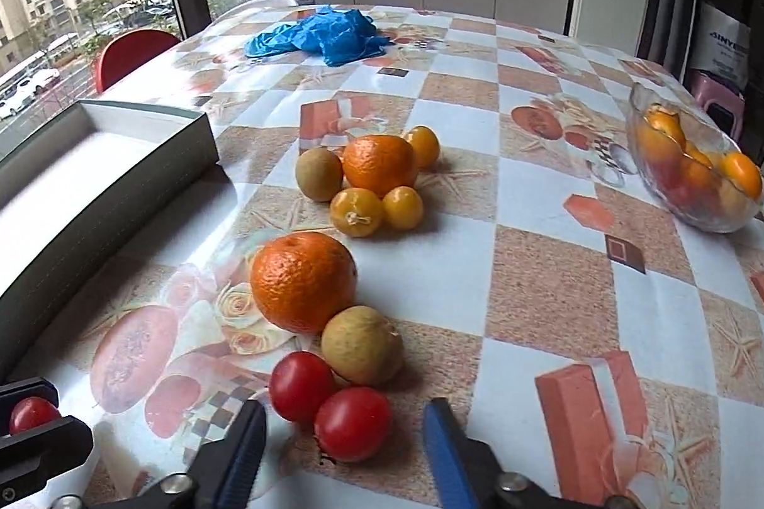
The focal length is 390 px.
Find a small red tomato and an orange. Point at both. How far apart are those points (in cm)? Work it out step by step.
Small red tomato: at (353, 420), depth ≈ 10.8 cm
Orange: at (301, 278), depth ≈ 12.7 cm
Offset across the image ≈ 4.6 cm
Depth offset = 12.7 - 10.8 = 1.9 cm
Straight-line distance = √(offset across the image² + depth offset²) = √(4.6² + 1.9²) = 5.0 cm
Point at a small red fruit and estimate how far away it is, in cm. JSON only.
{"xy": [32, 411], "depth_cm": 9.7}
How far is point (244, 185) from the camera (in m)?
0.21
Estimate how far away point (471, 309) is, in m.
0.15
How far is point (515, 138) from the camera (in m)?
0.22
